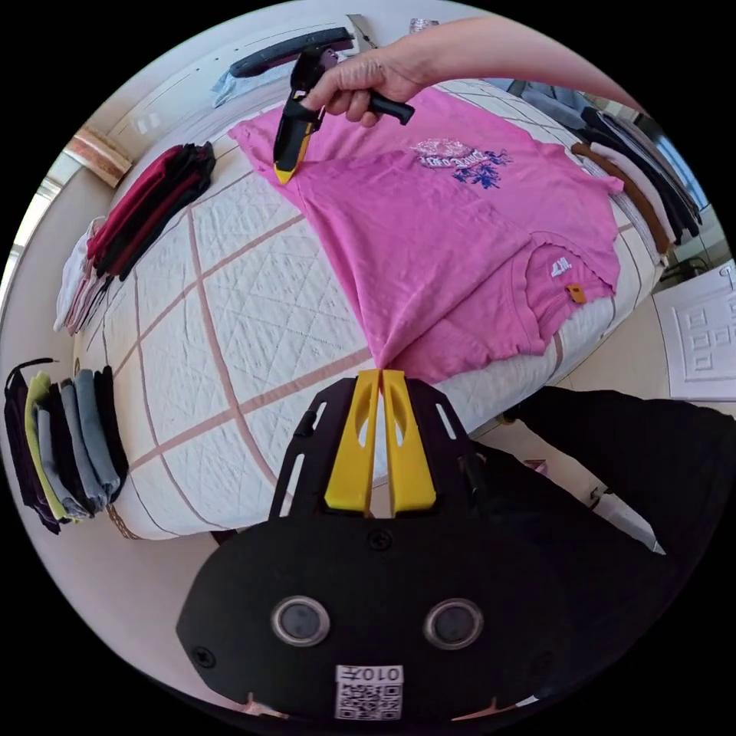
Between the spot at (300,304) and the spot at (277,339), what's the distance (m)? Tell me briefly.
Looks like 0.053 m.
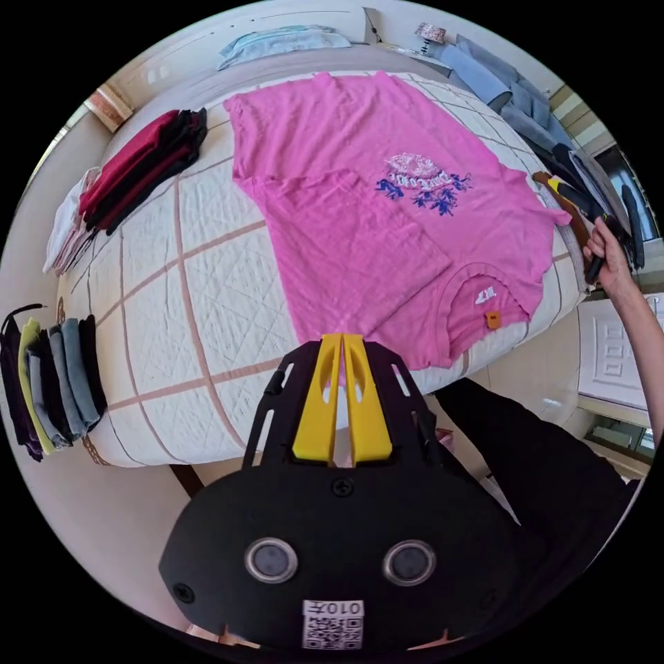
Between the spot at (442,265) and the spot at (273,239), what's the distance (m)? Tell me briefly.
Looks like 0.285 m.
